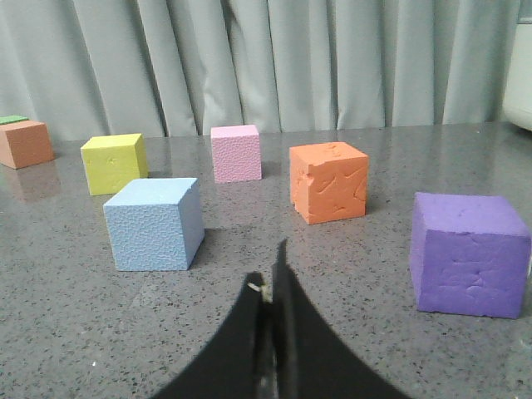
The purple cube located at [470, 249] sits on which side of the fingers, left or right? Should be right.
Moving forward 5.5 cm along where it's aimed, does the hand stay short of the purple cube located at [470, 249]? Yes
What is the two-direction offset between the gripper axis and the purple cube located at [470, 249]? You'd move 11.8 cm right and 4.8 cm down.
